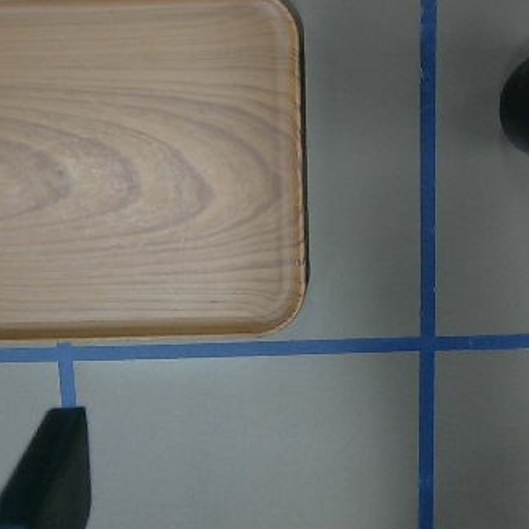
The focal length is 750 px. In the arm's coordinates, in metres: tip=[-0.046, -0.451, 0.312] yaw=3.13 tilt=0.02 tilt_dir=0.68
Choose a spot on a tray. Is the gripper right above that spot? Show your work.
Tray: pixel (46, 167)
Where the gripper would land: (282, 182)
Gap right in the image ≈ -0.152 m
Gap up in the image ≈ 0.013 m
Image right, in the arm's axes = (cos(yaw), sin(yaw)) = (cos(3.13), sin(3.13)) = (-1.000, 0.012)
Image up, in the arm's axes = (-sin(yaw), cos(yaw)) = (-0.012, -1.000)
Move = gap right * image right + gap up * image up = -0.152 * (-1.000, 0.012) + 0.013 * (-0.012, -1.000) = (0.152, -0.015) m
New position = tip + move = (-0.046, -0.451) + (0.152, -0.015) = (0.106, -0.466) m
Length of the move = sqrt(0.152^2 + (-0.015)^2) = 0.153 m
Lined up (within 0.02 m)? 0.153 >= 0.02, so no
